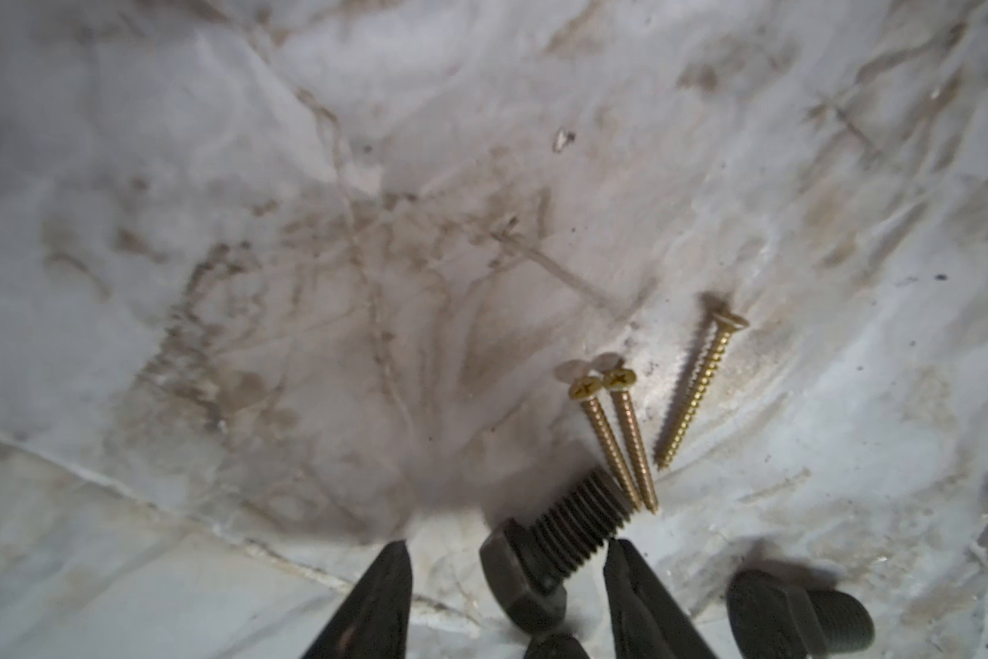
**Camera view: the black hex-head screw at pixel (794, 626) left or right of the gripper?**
That's right.

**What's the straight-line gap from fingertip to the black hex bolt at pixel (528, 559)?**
Something like 9 mm.

